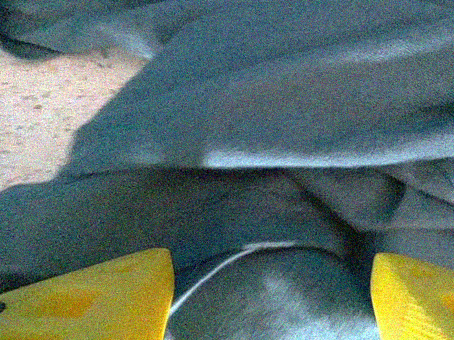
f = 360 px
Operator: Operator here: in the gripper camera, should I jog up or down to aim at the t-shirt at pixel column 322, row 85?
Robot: up
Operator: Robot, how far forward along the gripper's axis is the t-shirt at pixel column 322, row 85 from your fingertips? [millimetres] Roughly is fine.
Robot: about 35 mm
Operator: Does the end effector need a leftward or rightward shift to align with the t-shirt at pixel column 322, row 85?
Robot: right
